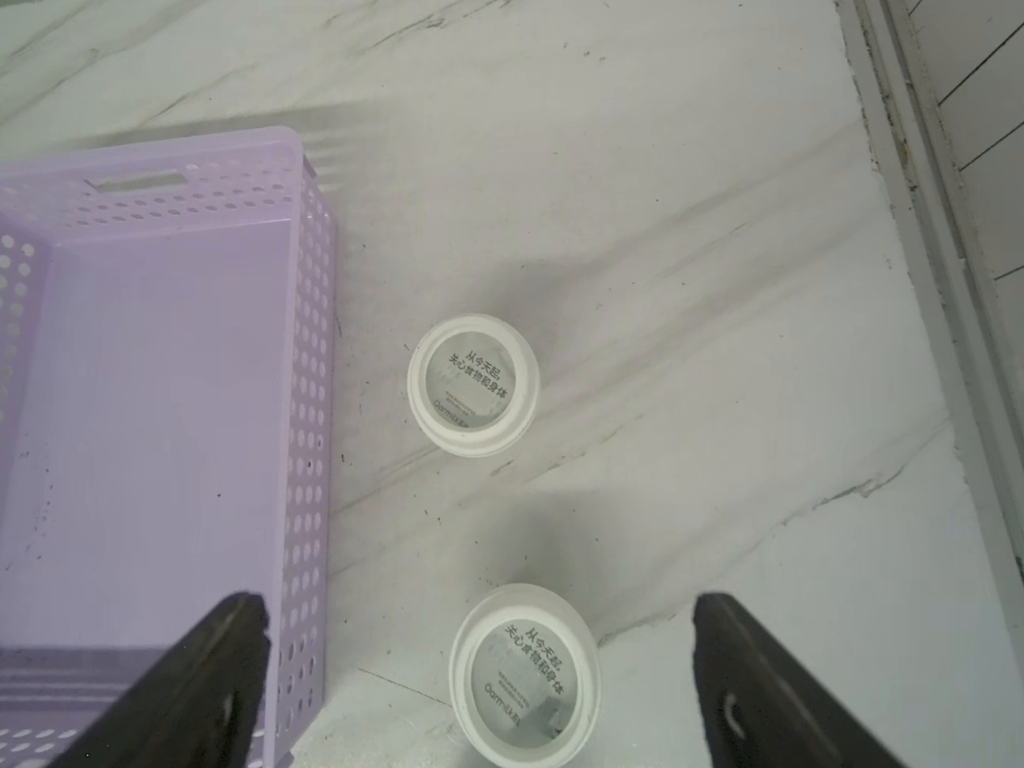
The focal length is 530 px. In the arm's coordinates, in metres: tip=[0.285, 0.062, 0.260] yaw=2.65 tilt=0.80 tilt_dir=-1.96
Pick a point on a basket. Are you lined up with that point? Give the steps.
Basket: at (101, 469)
Spot straight below the gripper: (523, 547)
Gap right in the picture ≈ -0.292 m
Gap up in the picture ≈ 0.042 m
Picture right, in the arm's axes = (cos(yaw), sin(yaw)) = (cos(2.65), sin(2.65)) = (-0.882, 0.472)
Picture up, in the arm's axes = (-sin(yaw), cos(yaw)) = (-0.472, -0.882)
Move = gap right × picture right + gap up × picture up = -0.292 × (-0.882, 0.472) + 0.042 × (-0.472, -0.882) = (0.238, -0.175) m
Target = tip + move = (0.285, 0.062) + (0.238, -0.175) = (0.523, -0.113) m
Distance to move = √(0.238² + (-0.175)²) = 0.295 m
Lined up (within 0.02 m)? 0.295 ≥ 0.02, so no
